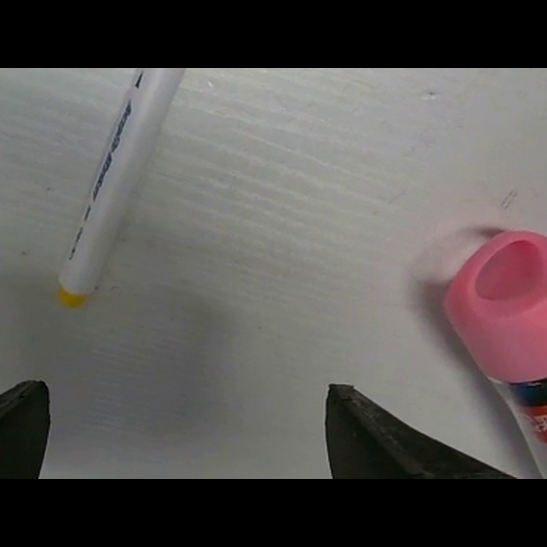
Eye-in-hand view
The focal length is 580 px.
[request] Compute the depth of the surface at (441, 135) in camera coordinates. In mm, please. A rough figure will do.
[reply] around 206 mm
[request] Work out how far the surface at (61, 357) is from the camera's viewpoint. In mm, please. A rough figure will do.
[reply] around 215 mm
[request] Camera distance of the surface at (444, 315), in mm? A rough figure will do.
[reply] around 233 mm
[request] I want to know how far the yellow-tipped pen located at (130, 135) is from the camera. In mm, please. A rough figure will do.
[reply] around 189 mm
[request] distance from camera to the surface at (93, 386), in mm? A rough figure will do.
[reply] around 221 mm
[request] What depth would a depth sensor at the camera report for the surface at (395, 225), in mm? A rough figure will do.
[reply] around 215 mm
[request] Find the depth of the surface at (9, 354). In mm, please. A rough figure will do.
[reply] around 211 mm
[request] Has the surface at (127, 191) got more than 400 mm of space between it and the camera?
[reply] no
